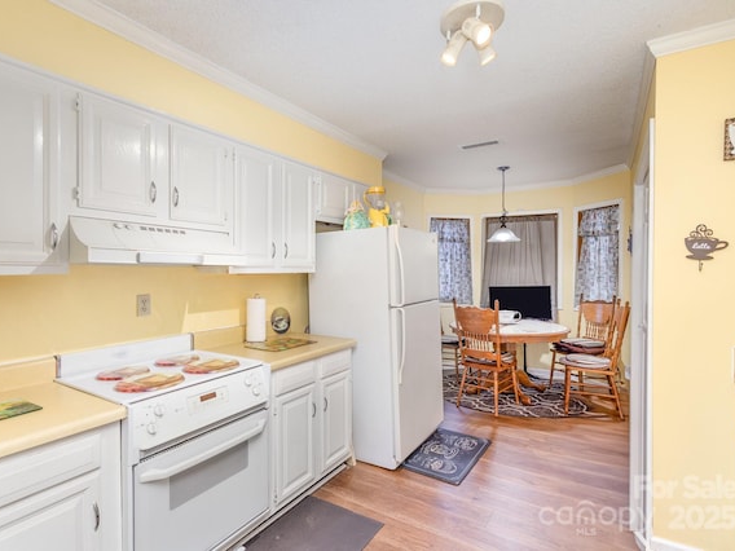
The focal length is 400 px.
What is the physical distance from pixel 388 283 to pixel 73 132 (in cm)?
190

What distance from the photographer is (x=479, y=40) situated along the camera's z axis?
1521 mm

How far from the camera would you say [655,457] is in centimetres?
207

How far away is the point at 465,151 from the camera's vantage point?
4.02 meters

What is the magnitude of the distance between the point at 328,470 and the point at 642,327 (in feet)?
6.84

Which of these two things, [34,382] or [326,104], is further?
[326,104]

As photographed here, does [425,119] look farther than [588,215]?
No

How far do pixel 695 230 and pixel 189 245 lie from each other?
8.10ft

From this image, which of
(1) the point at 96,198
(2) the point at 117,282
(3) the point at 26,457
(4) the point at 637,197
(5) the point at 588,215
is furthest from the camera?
(5) the point at 588,215

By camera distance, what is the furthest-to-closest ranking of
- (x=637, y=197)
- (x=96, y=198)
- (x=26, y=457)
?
(x=637, y=197)
(x=96, y=198)
(x=26, y=457)

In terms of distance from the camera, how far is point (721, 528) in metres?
1.92

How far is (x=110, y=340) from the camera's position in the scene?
6.56 feet

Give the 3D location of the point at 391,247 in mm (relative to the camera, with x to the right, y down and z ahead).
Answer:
(161, -192, 2789)

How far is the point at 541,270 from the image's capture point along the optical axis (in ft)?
17.8

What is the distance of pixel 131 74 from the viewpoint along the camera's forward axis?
198 centimetres

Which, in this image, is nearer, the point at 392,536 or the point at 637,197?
the point at 392,536

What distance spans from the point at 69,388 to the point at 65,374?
0.15m

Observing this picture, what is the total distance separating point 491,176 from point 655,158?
3110 millimetres

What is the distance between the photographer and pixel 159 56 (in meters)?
2.10

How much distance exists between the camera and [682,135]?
200cm

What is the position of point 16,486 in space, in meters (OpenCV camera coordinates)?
(-1.08, 0.65, 1.20)

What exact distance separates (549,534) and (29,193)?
289cm

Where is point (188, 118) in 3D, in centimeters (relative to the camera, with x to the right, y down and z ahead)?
(-102, -89, 225)
